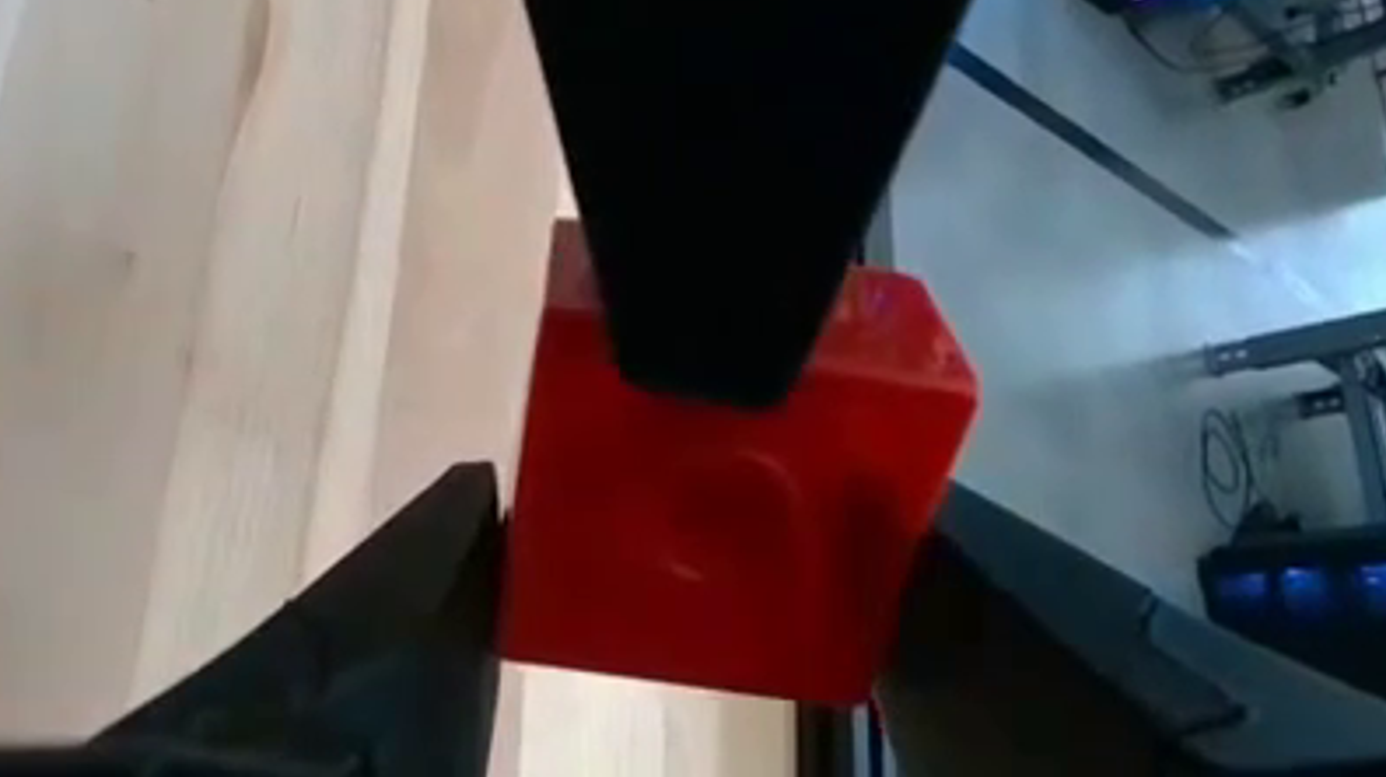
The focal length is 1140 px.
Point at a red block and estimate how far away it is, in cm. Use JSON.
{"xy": [715, 526], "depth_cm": 8.8}
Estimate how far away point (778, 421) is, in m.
0.085
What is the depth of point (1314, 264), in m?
3.612
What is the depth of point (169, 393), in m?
0.237
